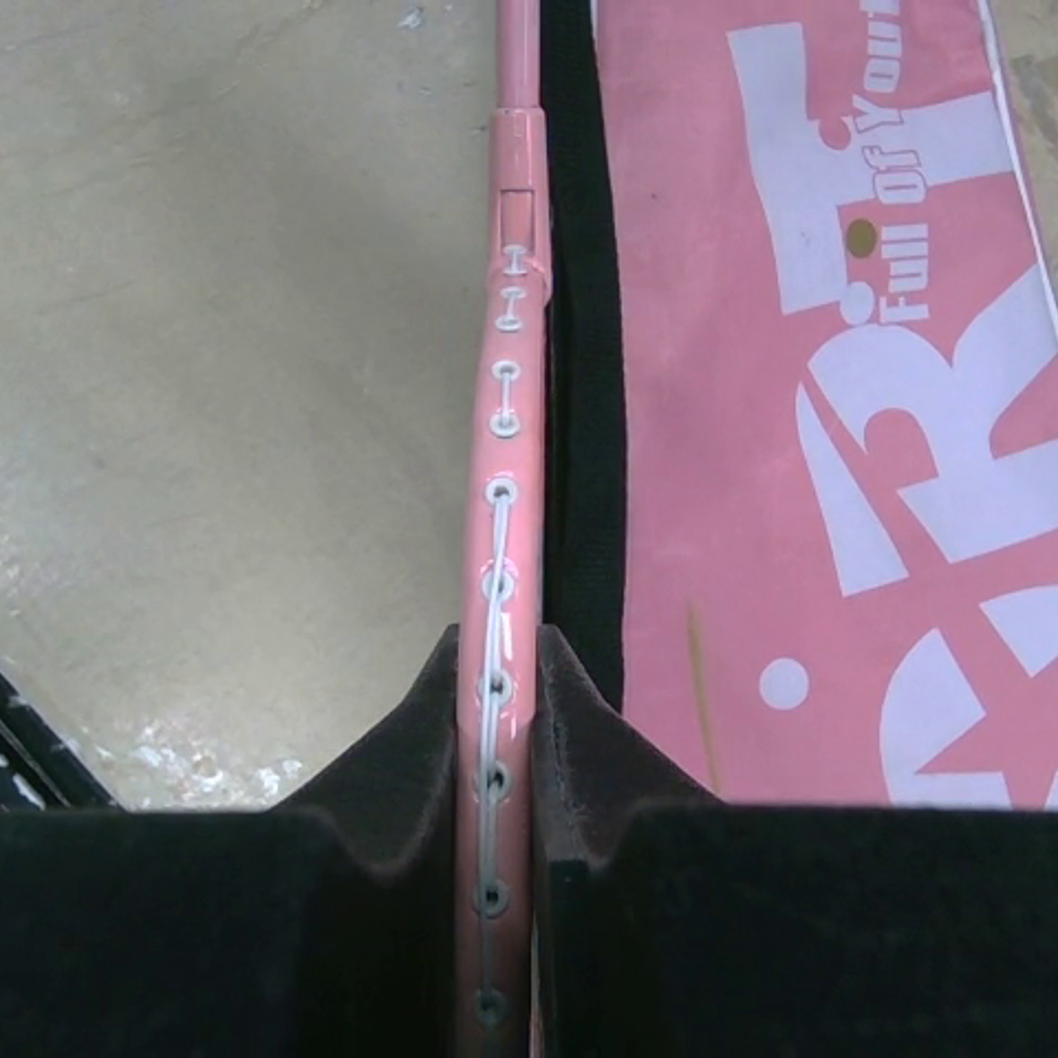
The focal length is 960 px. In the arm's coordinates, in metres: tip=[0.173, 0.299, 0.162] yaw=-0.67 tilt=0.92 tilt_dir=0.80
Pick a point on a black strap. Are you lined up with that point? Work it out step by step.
Black strap: at (596, 530)
Where the gripper would land if lowered straight down: (443, 600)
Gap right in the picture ≈ 0.042 m
Gap up in the picture ≈ 0.022 m
Picture right, in the arm's axes = (cos(yaw), sin(yaw)) = (cos(-0.67), sin(-0.67)) = (0.784, -0.621)
Picture up, in the arm's axes = (-sin(yaw), cos(yaw)) = (0.621, 0.784)
Move = gap right × picture right + gap up × picture up = 0.042 × (0.784, -0.621) + 0.022 × (0.621, 0.784) = (0.047, -0.009) m
Goal = tip + move = (0.173, 0.299) + (0.047, -0.009) = (0.220, 0.290) m
Length of the move = √(0.047² + (-0.009)²) = 0.048 m
Lined up (within 0.02 m)? 0.048 ≥ 0.02, so no
